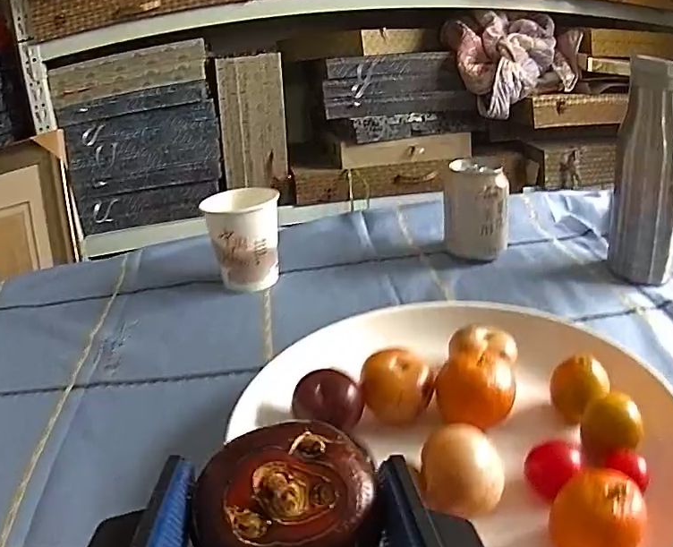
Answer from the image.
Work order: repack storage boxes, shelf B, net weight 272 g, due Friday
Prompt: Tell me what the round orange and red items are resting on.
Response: They are resting on a white plate.

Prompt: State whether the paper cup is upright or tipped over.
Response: Upright

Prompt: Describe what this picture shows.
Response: A gripper holds a dark reddish-brown object over a cloth-covered table with a plate of colourful round fruits, a paper cup and a can, in front of shelves stacked with boxes.

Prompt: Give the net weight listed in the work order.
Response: 272 g

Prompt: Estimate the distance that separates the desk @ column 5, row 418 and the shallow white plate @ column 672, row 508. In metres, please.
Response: 0.43

